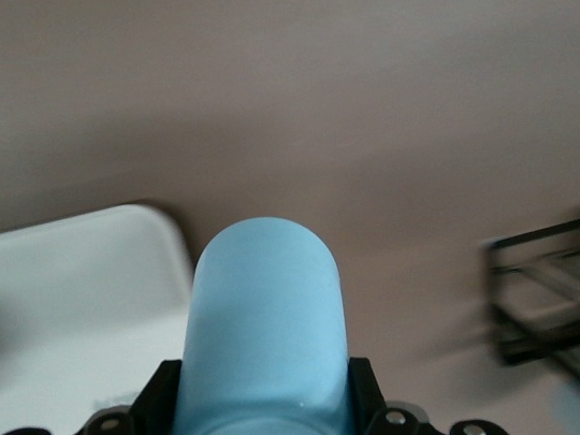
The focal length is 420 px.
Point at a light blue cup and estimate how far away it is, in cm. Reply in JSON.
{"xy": [263, 405], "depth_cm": 12.0}
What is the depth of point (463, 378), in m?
0.41
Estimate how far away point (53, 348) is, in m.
0.34
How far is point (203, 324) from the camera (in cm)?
15.2
